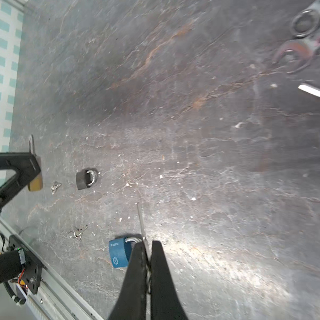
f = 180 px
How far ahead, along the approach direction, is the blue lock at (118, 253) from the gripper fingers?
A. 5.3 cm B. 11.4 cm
B
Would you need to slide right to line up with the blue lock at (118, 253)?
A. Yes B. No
B
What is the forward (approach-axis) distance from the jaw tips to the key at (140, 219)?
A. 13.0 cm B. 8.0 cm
A
